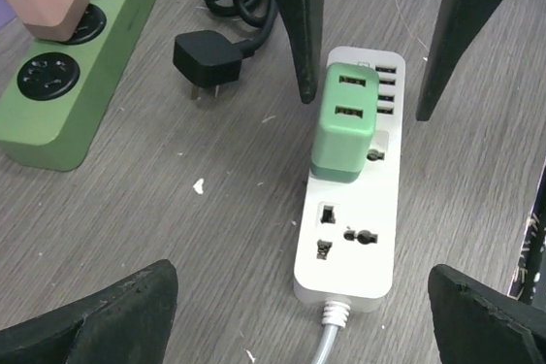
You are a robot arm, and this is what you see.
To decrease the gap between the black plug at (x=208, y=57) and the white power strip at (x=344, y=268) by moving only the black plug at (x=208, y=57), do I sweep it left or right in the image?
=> right
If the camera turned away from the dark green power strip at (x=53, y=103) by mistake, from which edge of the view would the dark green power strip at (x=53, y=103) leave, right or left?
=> left
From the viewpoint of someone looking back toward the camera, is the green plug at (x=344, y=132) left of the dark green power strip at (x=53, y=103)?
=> yes
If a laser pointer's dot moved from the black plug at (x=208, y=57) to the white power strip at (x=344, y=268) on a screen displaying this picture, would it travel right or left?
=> right
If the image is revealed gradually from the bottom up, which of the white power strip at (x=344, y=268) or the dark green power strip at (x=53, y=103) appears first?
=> the white power strip
